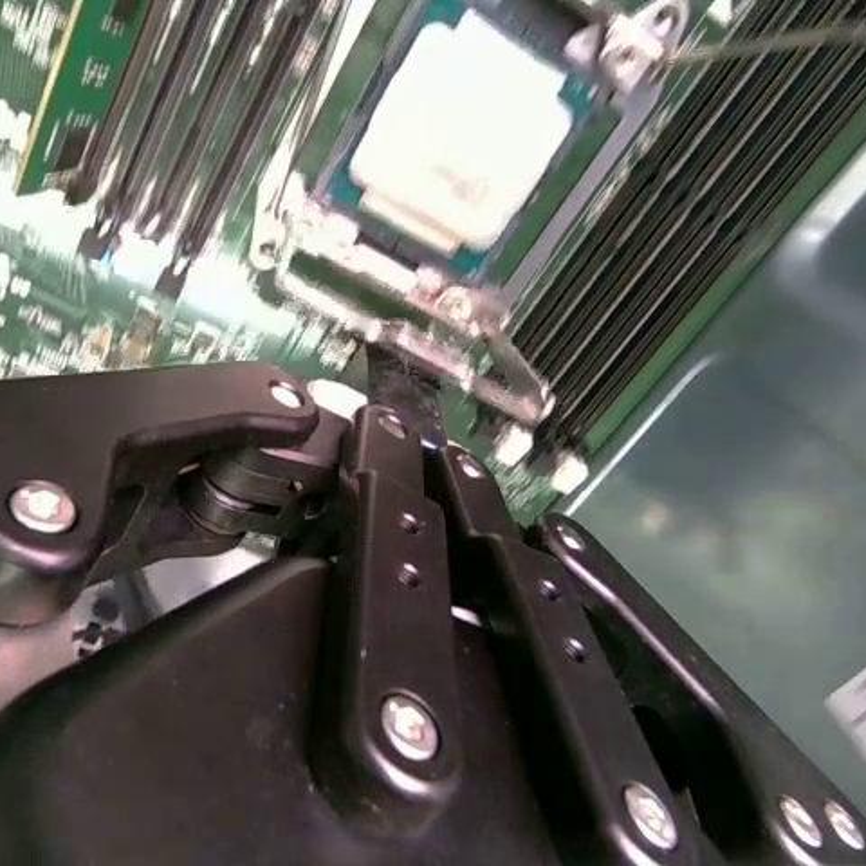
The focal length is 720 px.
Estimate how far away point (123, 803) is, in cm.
5.2
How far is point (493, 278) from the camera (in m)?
0.193
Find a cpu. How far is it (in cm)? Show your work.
Location: (462, 132)
Edge pixels: (386, 89), (538, 182)
Size in pixels = √((538 - 386)² + (182 - 89)²) = 178 px
Actual size ≈ 4.3 cm
Distance = focal length · actual size / size in pixels = 720 · 4.3 / 178 = 17.4 cm
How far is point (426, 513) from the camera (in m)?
0.099
